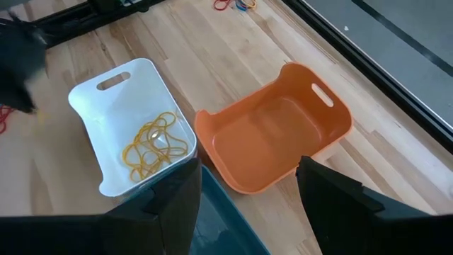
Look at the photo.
Input: Along the direction of approach, how far does the black frame rail @ (432, 123) lie ahead of the tips? (Unit: mm)
Output: 269
Input: Looking at the image, is the white basket @ (115, 109) situated on the gripper's left or right?
Output: left
Input: Operator check: the black frame rail @ (432, 123) left or right of TCP?
Output: right
Input: Is the target, the orange basket @ (279, 126), left or right of where the fingers are?
Output: right
Input: How far ahead of the fingertips is the orange basket @ (279, 126), measured along the gripper's pointing direction? (Unit: mm)
Output: 285
